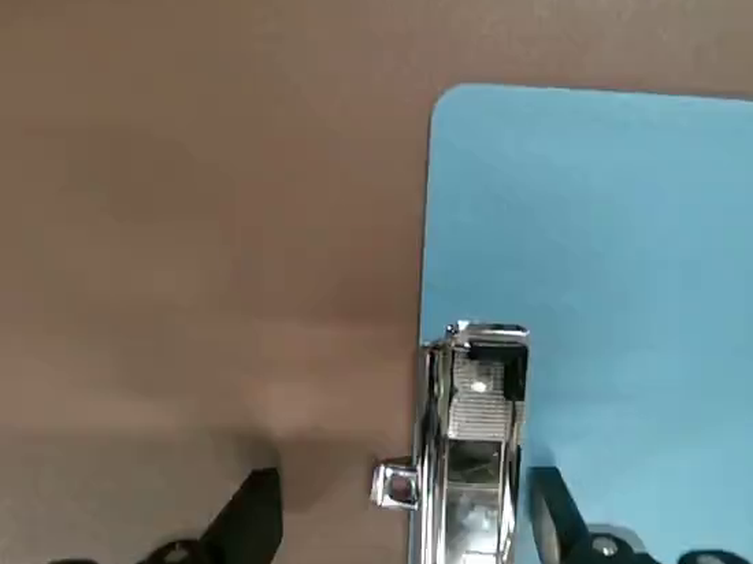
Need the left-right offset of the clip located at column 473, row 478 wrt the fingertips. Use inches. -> That's 0.7 in right.
